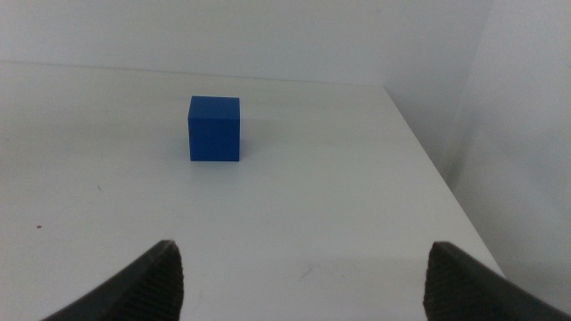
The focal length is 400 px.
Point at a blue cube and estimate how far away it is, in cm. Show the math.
Location: (215, 111)
Edges: (188, 128), (239, 128)
Apparent size = 239 − 188 = 51 px
Actual size ≈ 5.1 cm
Distance = focal length × actual size ÷ apparent size = 400 × 5.1 ÷ 51 = 40.0 cm
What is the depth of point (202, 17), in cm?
59.5
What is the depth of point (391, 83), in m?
0.663
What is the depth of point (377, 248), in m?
0.336
